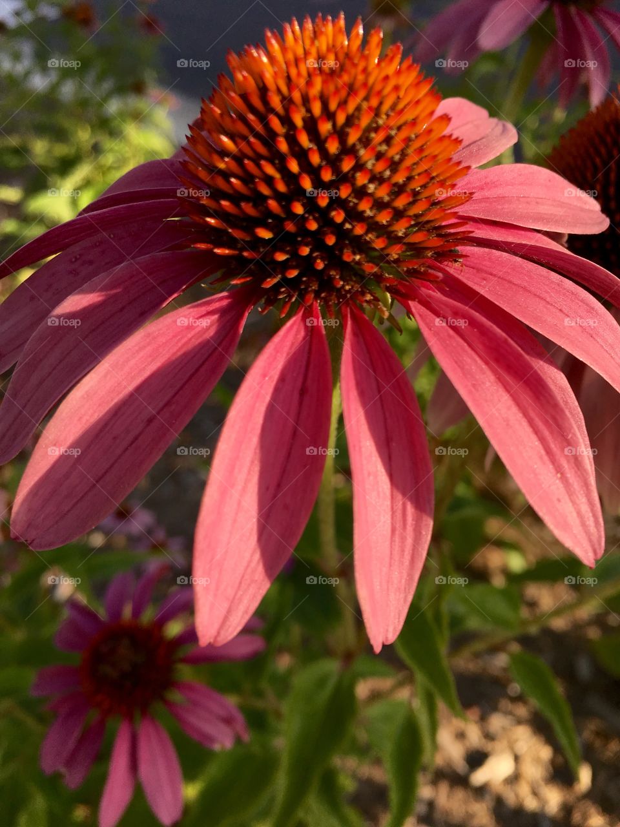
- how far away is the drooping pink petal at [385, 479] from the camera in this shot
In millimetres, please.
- 101 mm
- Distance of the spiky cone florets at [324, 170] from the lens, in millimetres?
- 112 mm
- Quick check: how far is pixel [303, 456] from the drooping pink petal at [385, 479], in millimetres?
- 10 mm
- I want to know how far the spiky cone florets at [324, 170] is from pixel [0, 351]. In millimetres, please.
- 49 mm
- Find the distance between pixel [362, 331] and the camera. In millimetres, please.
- 111 mm
